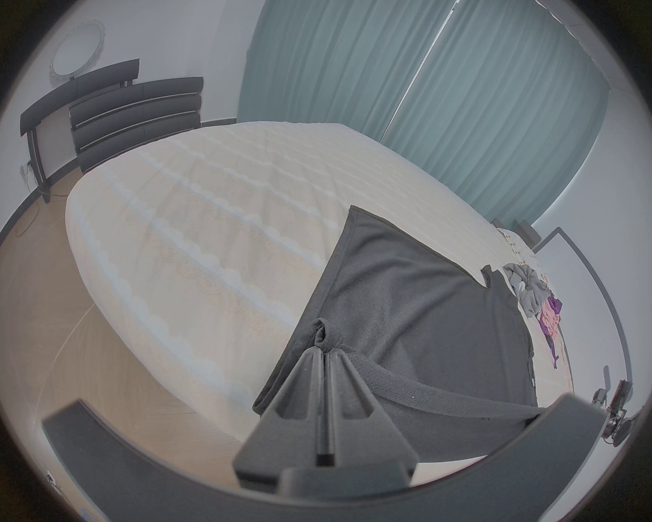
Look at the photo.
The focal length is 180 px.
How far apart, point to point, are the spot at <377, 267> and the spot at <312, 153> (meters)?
The vector from the spot at <377, 267> to the spot at <312, 153> has a length of 0.387m.

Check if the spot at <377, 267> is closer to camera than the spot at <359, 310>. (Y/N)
N.

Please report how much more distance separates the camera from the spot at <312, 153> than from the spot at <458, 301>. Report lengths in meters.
From the camera, the spot at <312, 153> is more distant than the spot at <458, 301> by 0.190m.

